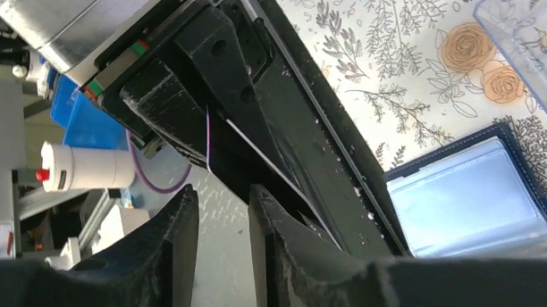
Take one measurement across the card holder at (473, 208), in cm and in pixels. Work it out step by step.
Real span: about 10.0 cm
Opposite edges: (409, 245), (540, 188)
Span in the image = sqrt((540 - 409)^2 + (245 - 188)^2) = 143 px
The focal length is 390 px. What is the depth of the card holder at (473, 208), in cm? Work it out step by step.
Distance from the camera = focal length * real span / span in the image = 390 * 10.0 / 143 = 27.3 cm
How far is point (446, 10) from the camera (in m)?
0.31
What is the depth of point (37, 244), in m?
2.63
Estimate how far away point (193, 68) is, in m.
0.16
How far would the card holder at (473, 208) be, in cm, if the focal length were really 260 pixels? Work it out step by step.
Distance from the camera = focal length * real span / span in the image = 260 * 10.0 / 143 = 18.2 cm
